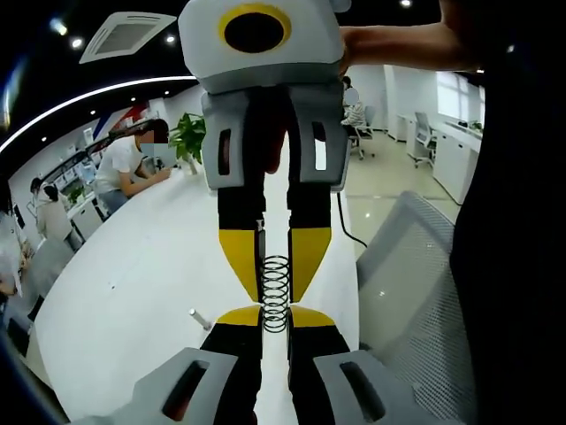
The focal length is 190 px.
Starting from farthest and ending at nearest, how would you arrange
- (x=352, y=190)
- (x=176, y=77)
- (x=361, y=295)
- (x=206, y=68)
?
(x=176, y=77) > (x=352, y=190) > (x=361, y=295) > (x=206, y=68)

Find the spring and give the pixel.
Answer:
(276,292)

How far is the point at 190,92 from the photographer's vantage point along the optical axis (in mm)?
4719

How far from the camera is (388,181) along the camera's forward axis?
2.250 meters

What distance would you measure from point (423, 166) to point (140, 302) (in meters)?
3.876

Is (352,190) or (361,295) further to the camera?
(352,190)

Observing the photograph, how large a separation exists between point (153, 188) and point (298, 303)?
1091mm

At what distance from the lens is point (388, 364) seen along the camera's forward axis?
17.1 cm

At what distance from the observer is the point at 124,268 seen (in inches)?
15.62

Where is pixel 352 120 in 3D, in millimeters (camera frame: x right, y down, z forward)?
(1202, -1639, 2575)

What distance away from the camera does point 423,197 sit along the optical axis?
199 mm

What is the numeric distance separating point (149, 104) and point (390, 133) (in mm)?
7565

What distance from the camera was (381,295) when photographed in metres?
0.251

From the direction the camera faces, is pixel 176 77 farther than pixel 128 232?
Yes

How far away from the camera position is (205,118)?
0.092 m

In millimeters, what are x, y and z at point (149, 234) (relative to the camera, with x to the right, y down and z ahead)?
(-441, 44, 525)

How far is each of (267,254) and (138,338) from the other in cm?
33.1

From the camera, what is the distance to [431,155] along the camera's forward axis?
248.6cm
